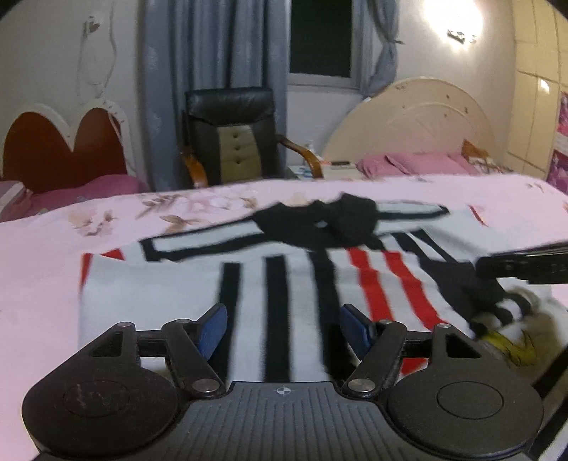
depth at the striped sweater at pixel [248, 283]: 8 inches.
nearer to lens (the point at [326, 86] / the point at [132, 76]): The point at [132, 76].
d(the point at [119, 132], the point at [132, 76]): 13 inches.
shallower of the point at [119, 132] and the point at [490, 111]: The point at [119, 132].
the point at [208, 146] or the point at [104, 341] farther away: The point at [208, 146].
camera depth of the point at [116, 121]: 45 inches.
the point at [208, 146] ↔ the point at [104, 341] distance: 48 inches.
